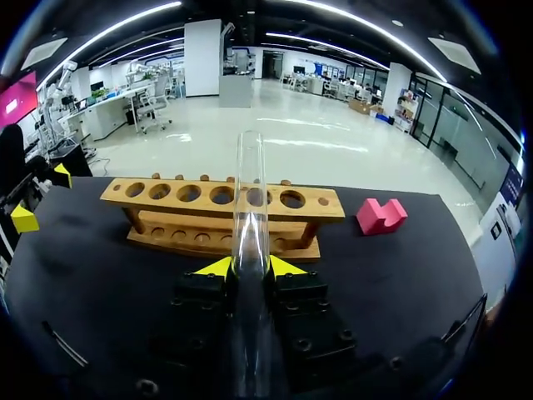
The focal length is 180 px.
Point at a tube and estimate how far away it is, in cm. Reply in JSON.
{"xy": [251, 253], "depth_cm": 9.7}
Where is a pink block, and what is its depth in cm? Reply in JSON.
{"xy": [376, 220], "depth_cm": 19.9}
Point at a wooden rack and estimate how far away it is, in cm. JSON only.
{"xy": [175, 212], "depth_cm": 13.6}
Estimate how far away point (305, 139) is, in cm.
242.6
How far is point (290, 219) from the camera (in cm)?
13.8
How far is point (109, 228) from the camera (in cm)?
19.2
